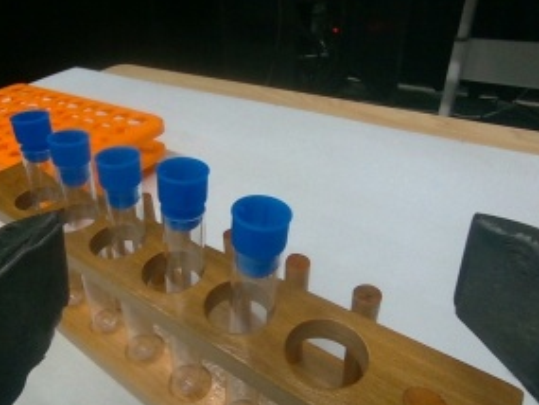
Want the blue-capped tube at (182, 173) farther from the image centre? Push it from which side, right or left?
Answer:
right
Suppose a robot must pull the blue-capped tube, not push it, so it lines up with the image centre. Which side of the blue-capped tube should the gripper hold, right or left?
Answer:
right
